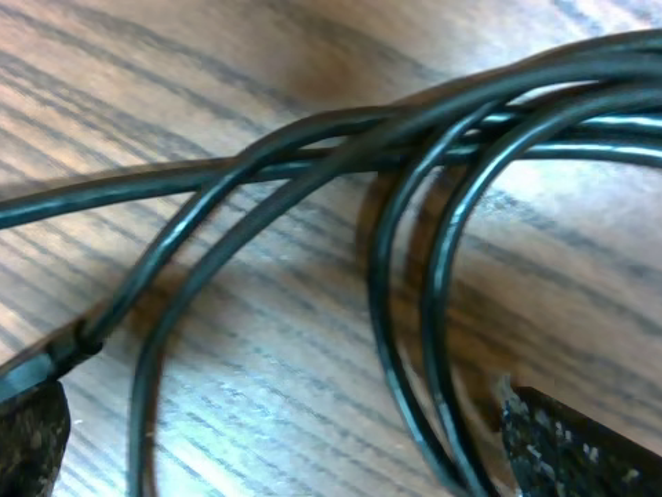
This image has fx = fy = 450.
[INFO] distance between point (513, 445) and point (497, 431) (millimeters): 6
[INFO] point (600, 216) camera depth (millimeters): 90
[INFO] straight-line distance point (473, 396) to point (451, 253) (millimeters): 33
[INFO] camera-to-point (513, 445) distance (millimeters): 96
[INFO] camera depth of point (508, 334) (millimeters): 96
[INFO] Euclidean point (508, 334)–point (269, 222) (millimeters): 54
[INFO] range to point (497, 431) (millimeters): 101
